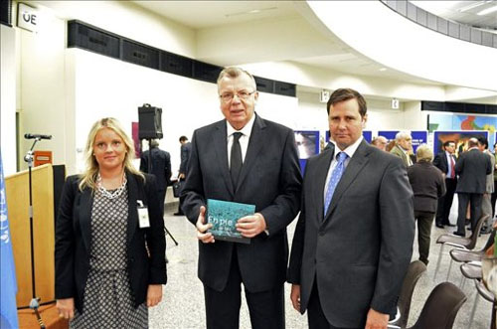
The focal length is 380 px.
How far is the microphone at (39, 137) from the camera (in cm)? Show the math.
Opposite edges: (23, 136), (51, 138)
Actual size across the view ≈ 23.6 cm
Size in pixels = sqrt((51 - 23)^2 + (138 - 136)^2) = 28 px
Distance from the camera = focal length * actual size / size in pixels = 380 * 23.6 / 28 = 320.3 cm
